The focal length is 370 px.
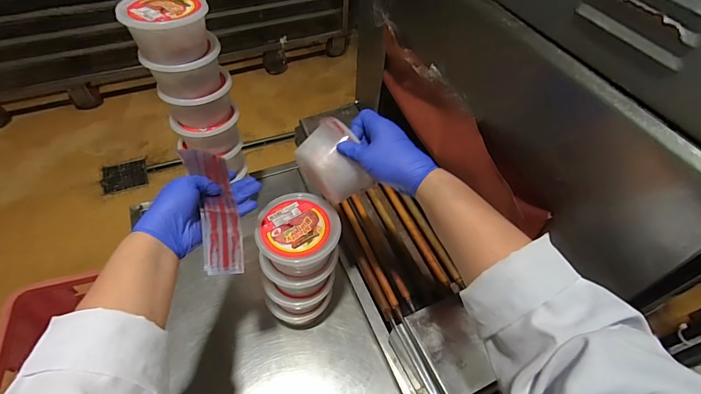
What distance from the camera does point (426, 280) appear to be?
26.89 inches

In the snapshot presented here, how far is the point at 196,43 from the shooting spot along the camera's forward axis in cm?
55.0

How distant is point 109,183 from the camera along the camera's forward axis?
1.877 m

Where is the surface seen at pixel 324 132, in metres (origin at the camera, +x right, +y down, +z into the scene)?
(-0.034, -0.084, 0.492)

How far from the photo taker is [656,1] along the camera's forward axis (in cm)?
29.8

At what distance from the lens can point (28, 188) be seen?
1.845m

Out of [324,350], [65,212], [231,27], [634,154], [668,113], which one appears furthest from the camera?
[231,27]

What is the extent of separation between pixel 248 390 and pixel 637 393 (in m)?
0.552

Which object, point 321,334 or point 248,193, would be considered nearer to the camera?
point 248,193

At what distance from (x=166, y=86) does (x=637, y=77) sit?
1.972ft

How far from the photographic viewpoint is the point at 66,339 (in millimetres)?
304

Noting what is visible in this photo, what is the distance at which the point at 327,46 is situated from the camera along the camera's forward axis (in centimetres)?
272.0

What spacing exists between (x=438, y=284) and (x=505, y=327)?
31.0 cm

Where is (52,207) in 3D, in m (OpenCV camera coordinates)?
(-1.440, 0.049, 1.808)

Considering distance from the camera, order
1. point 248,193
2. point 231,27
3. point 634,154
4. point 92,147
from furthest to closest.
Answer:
point 231,27
point 92,147
point 248,193
point 634,154

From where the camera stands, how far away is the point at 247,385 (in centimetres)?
62.7

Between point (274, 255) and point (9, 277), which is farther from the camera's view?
point (9, 277)

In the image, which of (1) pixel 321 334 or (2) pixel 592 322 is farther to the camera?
(1) pixel 321 334

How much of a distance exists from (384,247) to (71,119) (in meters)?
2.222

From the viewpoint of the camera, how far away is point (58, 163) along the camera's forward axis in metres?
1.929

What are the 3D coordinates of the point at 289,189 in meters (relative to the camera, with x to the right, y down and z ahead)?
(-0.146, -0.018, 0.890)

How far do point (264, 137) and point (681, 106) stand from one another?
202.2 centimetres

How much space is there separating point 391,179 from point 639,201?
0.271m
